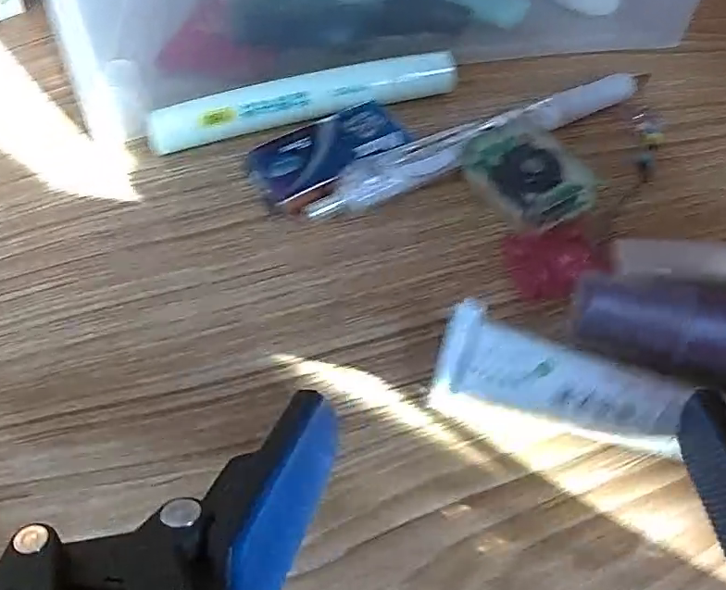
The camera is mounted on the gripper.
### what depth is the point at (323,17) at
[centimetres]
17 cm.

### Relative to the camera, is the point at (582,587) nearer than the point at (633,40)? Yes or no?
Yes.

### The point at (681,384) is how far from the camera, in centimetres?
12 cm.

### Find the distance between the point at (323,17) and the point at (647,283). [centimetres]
13 cm.

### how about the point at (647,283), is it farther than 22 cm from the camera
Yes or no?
No.

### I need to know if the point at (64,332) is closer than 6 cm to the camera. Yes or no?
No.

